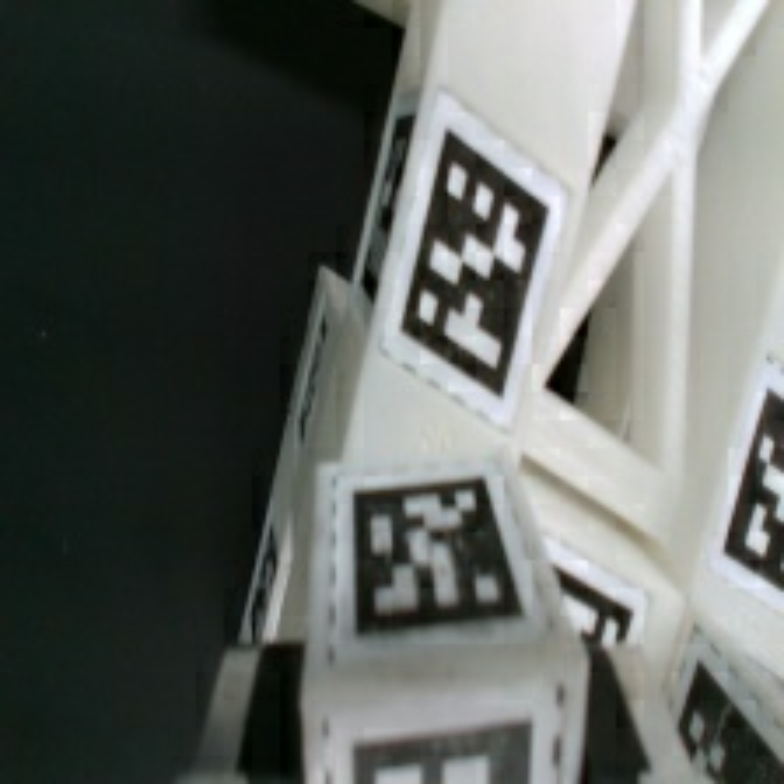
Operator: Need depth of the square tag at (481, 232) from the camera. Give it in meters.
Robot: 0.099
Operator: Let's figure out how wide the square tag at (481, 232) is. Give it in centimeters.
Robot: 2.8
